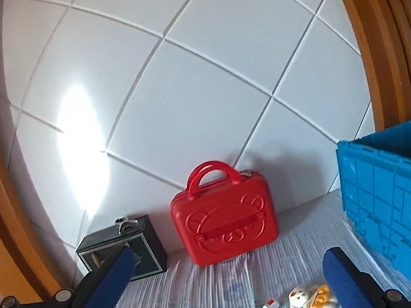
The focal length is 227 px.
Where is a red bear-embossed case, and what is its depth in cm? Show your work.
Location: (223, 220)
Opposite edges: (174, 226), (269, 191)
Size in the image = sqrt((269 - 174)^2 + (226 - 191)^2) = 101 px
True size: about 28.4 cm
Distance from the camera = focal length * true size / size in the image = 227 * 28.4 / 101 = 63.8 cm
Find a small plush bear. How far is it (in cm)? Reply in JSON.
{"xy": [312, 299], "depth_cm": 42.7}
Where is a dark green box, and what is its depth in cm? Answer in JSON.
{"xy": [148, 258], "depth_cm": 67.7}
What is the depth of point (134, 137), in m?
0.679
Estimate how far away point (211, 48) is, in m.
0.647
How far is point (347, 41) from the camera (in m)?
0.716
